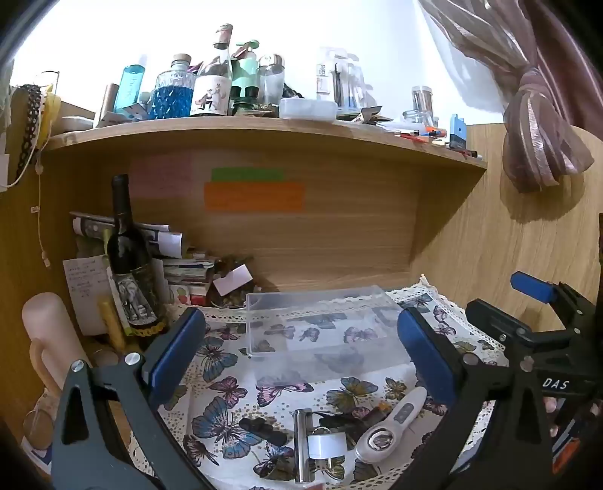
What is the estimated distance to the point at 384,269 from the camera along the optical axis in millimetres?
592

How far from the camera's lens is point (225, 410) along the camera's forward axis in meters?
0.23

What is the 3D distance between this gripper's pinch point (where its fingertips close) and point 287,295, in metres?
0.29

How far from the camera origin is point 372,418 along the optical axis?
0.21m

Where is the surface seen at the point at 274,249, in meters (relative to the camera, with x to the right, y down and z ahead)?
(-0.059, 0.014, 0.503)

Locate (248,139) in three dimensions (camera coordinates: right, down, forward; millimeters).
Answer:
(-75, -147, 300)

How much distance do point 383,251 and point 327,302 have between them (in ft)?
0.70

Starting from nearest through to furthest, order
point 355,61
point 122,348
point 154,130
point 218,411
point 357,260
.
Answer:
point 154,130
point 218,411
point 122,348
point 355,61
point 357,260

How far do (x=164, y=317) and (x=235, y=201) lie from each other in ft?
0.86

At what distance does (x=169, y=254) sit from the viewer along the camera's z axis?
34.5cm

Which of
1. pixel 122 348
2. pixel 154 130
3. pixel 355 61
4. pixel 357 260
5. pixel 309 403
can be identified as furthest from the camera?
pixel 357 260

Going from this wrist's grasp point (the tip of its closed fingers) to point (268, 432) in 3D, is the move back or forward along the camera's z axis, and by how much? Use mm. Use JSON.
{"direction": "forward", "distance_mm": 73}

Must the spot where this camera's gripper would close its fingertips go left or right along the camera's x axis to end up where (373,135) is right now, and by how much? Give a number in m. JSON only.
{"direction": "right", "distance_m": 0.092}

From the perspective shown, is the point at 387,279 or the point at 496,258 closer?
the point at 496,258

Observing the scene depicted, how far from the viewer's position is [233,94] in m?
0.29

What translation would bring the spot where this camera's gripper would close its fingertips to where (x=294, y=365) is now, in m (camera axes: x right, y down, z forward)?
(-0.009, 0.123, 0.139)

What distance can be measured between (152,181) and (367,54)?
599mm

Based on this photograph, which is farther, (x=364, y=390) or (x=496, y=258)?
(x=496, y=258)

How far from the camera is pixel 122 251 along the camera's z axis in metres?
0.25

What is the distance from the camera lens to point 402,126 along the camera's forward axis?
31.4cm

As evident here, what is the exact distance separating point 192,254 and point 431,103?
0.63 metres

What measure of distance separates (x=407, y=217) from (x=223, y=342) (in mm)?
521

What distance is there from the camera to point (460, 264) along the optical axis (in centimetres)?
41.9

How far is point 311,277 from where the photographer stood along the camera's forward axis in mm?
545

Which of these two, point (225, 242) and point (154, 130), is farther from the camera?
point (225, 242)

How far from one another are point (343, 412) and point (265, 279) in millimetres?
338

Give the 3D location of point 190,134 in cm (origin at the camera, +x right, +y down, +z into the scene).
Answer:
(-13.7, -13.3, 23.9)
